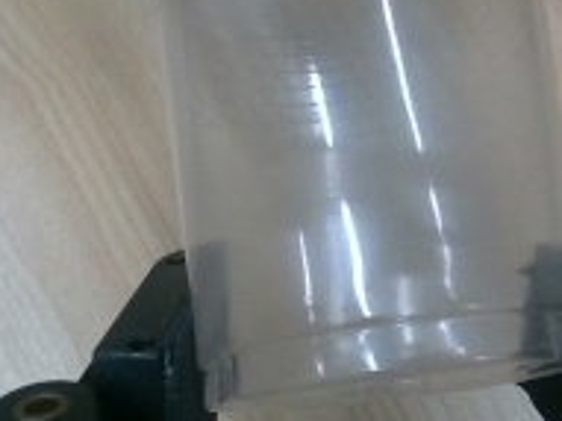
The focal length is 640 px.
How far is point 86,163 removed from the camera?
18.2 cm

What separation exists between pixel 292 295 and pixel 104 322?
0.113 m

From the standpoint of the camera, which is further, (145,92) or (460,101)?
(145,92)

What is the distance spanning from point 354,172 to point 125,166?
0.121m

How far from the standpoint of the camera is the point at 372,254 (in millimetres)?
73

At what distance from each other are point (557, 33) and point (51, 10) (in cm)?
15.6

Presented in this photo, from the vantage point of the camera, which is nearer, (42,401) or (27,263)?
(42,401)

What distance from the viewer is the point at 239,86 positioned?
0.079 m

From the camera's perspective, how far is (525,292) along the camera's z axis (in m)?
0.075

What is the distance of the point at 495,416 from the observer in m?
0.178

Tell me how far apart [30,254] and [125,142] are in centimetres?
4.0

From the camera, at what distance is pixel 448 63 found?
0.254ft

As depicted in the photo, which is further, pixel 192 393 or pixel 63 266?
pixel 63 266

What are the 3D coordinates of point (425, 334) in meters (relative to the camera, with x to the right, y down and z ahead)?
(0.016, 0.014, 0.071)

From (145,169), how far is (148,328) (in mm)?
113

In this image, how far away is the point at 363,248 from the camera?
0.073 meters

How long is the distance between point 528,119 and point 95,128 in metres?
0.134

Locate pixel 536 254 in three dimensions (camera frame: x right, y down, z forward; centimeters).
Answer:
(3.2, 0.5, 7.7)

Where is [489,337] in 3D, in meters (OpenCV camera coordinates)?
(0.024, 0.015, 0.072)

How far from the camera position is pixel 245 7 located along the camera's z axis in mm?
80

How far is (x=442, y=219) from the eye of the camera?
2.91 inches
